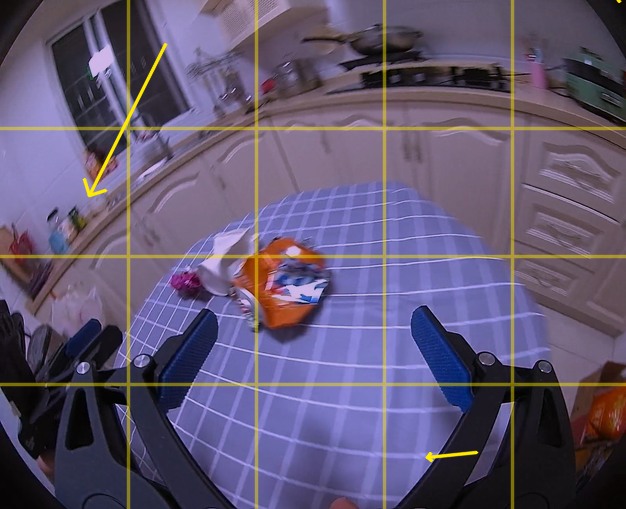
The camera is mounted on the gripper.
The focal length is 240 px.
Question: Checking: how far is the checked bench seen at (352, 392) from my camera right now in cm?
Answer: 17.0

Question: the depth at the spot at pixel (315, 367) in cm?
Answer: 19.9

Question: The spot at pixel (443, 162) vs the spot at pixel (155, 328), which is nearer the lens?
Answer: spot at pixel (155, 328)

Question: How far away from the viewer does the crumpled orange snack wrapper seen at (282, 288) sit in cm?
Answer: 25.1

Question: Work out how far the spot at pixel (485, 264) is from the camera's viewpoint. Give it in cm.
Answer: 21.0

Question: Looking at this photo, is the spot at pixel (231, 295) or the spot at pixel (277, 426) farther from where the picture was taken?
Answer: spot at pixel (231, 295)

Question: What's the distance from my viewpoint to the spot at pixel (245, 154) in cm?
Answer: 120.1

